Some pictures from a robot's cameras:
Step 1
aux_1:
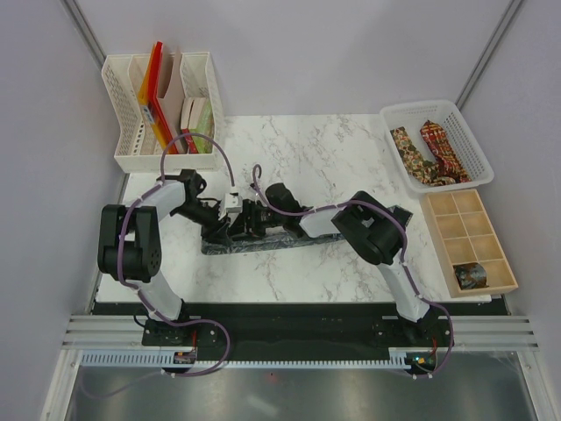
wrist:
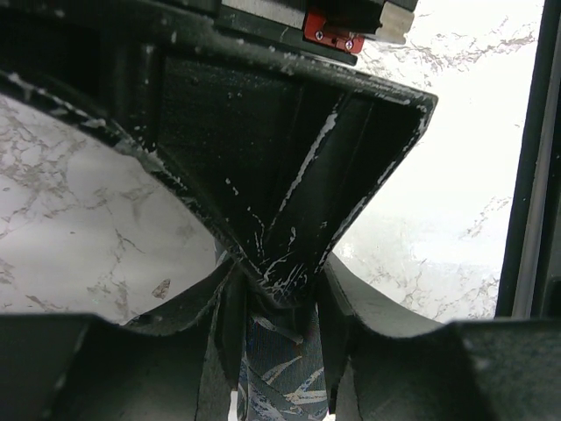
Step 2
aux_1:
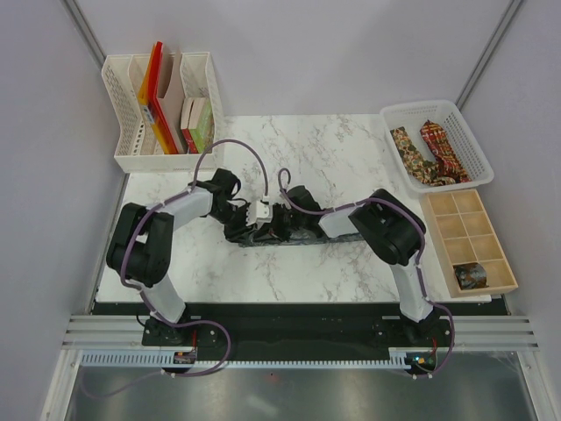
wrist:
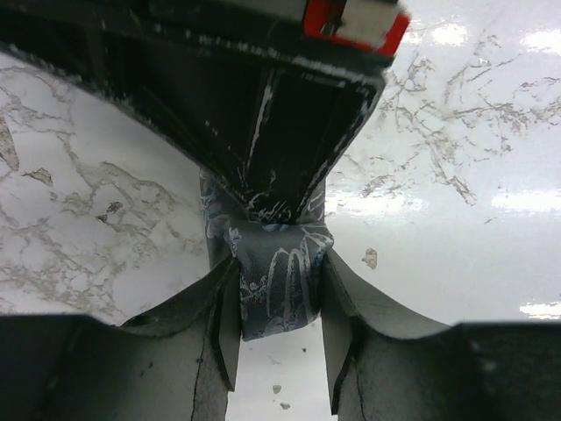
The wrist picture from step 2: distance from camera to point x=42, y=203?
0.145 meters
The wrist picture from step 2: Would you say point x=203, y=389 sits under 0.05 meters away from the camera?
No
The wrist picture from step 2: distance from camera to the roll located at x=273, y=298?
0.126 meters
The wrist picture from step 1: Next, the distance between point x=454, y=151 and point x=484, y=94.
0.041 meters
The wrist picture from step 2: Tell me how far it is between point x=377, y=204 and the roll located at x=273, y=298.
0.069 meters
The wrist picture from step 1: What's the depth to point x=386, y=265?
0.205 meters
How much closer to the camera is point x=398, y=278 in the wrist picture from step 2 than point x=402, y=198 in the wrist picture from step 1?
0.031 meters
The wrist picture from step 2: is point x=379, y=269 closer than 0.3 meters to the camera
Yes
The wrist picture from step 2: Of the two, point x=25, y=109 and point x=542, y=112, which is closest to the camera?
Point x=25, y=109
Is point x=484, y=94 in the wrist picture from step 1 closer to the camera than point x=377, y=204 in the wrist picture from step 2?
No
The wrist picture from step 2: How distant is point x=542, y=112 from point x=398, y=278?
0.102 meters
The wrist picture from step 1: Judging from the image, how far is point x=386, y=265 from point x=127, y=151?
0.175 meters
